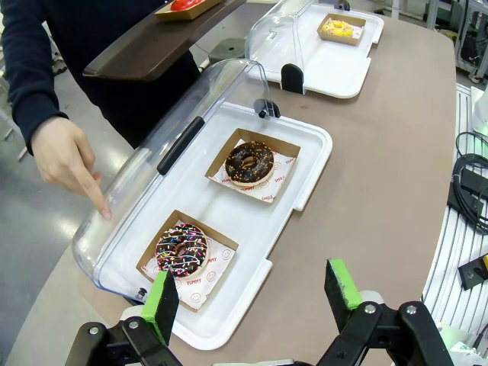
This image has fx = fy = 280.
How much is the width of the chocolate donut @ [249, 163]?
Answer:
9.2 centimetres.
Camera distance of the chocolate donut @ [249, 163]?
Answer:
51.2 centimetres.
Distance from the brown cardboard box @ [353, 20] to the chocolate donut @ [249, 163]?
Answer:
62.8 centimetres.
